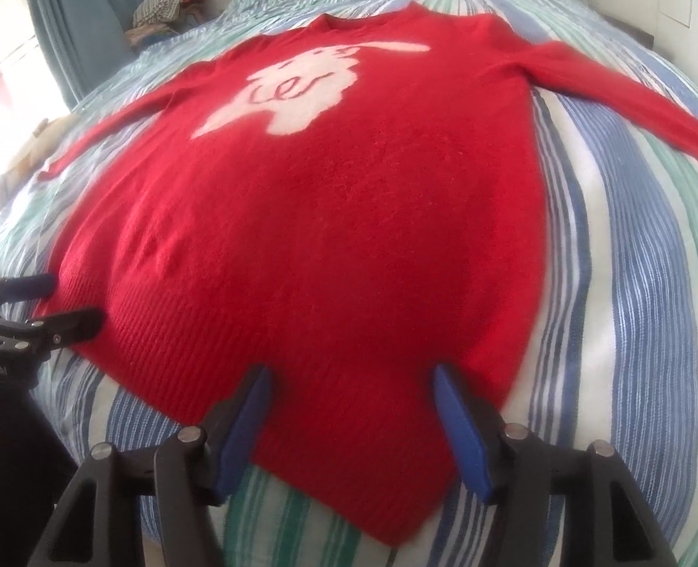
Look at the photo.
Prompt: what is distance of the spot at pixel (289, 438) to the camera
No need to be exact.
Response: about 9 cm

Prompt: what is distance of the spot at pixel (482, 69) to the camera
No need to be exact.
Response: about 19 cm

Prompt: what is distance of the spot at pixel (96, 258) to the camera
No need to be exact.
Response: about 15 cm

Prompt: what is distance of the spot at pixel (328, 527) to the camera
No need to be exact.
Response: about 8 cm

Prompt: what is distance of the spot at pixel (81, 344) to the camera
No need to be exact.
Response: about 12 cm

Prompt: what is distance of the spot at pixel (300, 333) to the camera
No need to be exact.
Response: about 11 cm

